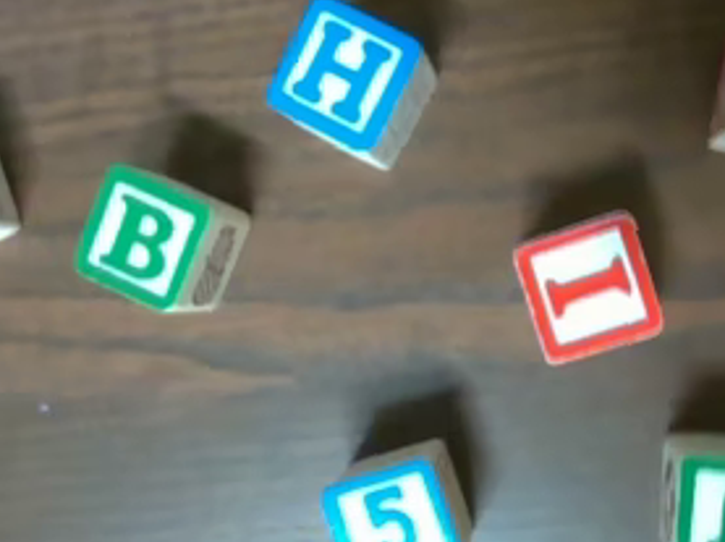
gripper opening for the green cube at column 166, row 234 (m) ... 0.04
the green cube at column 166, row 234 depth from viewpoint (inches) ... 8
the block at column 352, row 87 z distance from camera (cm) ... 21
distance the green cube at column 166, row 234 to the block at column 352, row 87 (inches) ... 2
